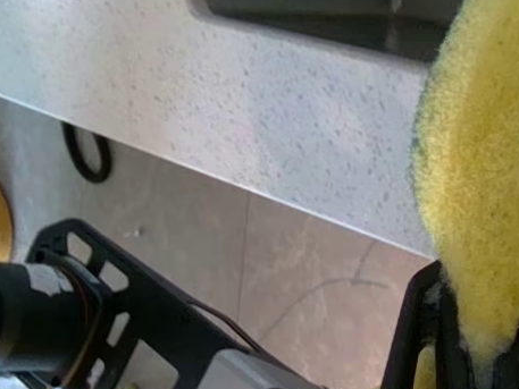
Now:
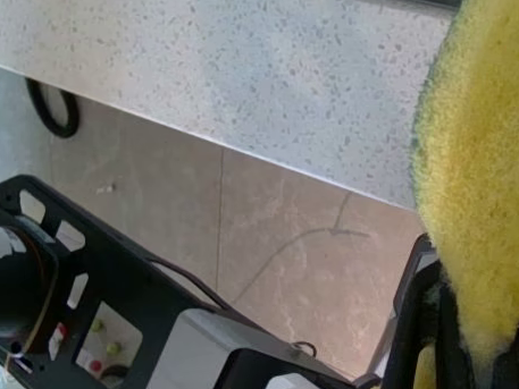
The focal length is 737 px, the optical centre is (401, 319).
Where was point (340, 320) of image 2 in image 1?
[357, 370]
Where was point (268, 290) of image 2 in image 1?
[287, 337]
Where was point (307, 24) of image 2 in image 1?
[353, 89]
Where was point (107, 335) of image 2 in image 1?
[144, 372]
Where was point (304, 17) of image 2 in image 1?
[351, 83]
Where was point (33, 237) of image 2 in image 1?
[79, 277]
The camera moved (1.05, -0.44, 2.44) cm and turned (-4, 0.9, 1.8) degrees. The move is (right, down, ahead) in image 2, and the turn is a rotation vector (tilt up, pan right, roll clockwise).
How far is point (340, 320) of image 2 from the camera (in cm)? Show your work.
Match in image 1: (357, 370)
Lens distortion: small
Without the rotation = (357, 370) rotated by (4, -0.9, -1.8) degrees = (346, 320)
Shift in x = 346 - 340 = 6 px, too small to triangulate
Estimated depth ≈ 160.0 cm
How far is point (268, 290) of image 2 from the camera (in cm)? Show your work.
Match in image 1: (287, 337)
Lens distortion: small
Without the rotation = (287, 337) rotated by (4, -0.9, -1.8) degrees = (275, 289)
Shift in x = 275 - 268 = 7 px, too small to triangulate
Estimated depth ≈ 168.9 cm
